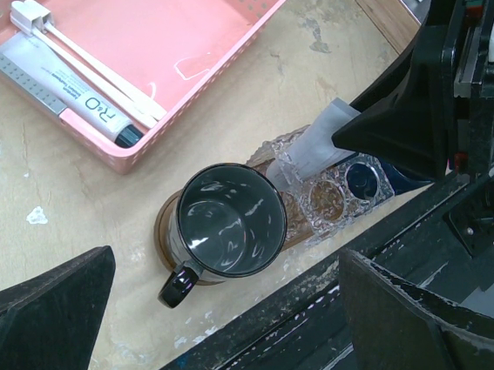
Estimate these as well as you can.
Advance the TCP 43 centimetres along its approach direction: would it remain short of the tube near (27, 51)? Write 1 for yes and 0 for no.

0

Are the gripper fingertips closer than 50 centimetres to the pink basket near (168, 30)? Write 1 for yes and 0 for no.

1

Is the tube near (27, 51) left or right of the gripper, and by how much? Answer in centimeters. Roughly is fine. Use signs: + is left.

21

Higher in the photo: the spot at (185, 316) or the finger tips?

the finger tips

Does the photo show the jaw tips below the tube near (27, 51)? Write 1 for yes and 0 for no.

1

